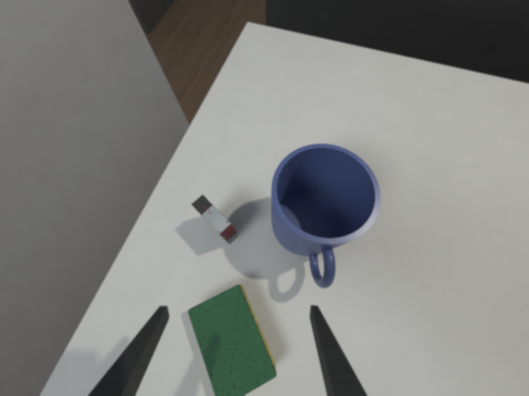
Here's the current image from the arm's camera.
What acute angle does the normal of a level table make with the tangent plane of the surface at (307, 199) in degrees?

90 degrees.

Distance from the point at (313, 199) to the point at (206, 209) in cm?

15 cm.

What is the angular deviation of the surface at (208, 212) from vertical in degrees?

90 degrees.

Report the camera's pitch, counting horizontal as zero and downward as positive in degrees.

70 degrees.

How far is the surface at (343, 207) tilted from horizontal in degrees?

88 degrees.

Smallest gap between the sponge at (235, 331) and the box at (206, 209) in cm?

5 cm.

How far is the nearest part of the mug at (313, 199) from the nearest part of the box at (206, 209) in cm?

4 cm.

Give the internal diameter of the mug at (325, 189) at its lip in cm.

9 cm.

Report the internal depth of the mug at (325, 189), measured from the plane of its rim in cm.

11 cm.

